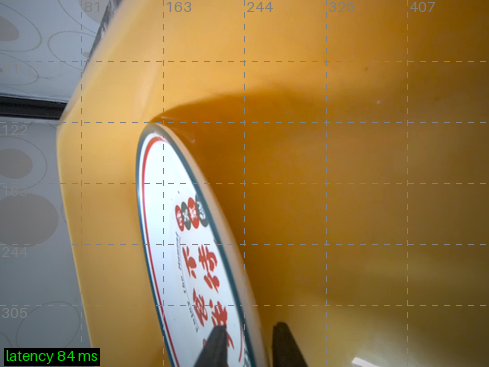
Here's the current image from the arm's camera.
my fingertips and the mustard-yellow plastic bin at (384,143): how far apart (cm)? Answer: 8.6 cm
